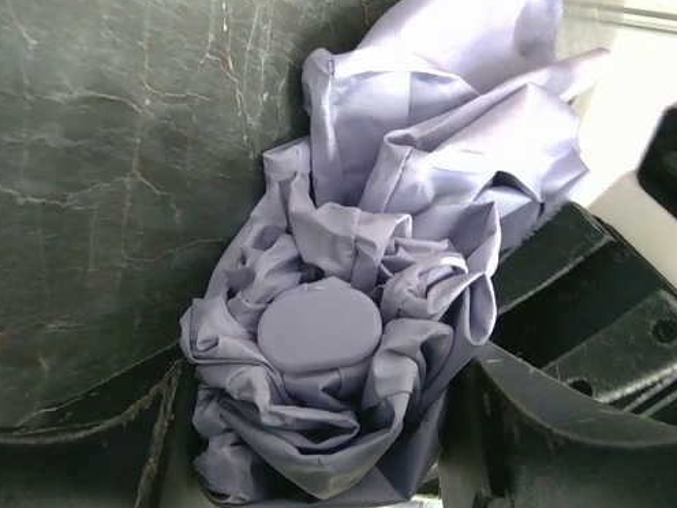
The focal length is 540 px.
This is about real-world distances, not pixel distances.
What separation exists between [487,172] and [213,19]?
0.244 feet

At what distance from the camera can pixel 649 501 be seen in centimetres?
4.9

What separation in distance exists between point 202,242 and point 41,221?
4.3 centimetres

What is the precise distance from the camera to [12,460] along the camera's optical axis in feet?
0.150

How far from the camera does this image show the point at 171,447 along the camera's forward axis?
0.288 feet

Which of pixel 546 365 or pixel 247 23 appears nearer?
pixel 247 23

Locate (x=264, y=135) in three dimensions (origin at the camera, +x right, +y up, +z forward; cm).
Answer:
(-1.9, 3.0, 13.6)

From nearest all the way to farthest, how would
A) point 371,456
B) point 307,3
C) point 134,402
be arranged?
point 134,402, point 371,456, point 307,3

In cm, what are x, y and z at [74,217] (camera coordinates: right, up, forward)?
(-4.8, 0.7, 9.6)

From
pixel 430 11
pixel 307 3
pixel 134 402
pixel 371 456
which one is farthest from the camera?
pixel 430 11

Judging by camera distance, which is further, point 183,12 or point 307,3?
point 307,3

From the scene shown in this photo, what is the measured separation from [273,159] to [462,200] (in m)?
0.049

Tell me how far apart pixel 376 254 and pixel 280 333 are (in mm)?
26

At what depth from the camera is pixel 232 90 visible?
0.120 m

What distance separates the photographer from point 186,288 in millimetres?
130

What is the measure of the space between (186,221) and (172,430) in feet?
0.166

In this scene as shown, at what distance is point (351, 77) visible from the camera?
0.140 meters

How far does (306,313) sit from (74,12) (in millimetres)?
67

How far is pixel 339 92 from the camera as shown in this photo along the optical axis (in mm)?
140

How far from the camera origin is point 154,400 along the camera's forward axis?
0.274 feet

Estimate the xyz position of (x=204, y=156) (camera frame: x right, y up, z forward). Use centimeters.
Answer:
(-3.0, 2.2, 12.0)

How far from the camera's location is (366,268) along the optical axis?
0.116 metres

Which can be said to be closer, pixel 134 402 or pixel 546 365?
pixel 134 402
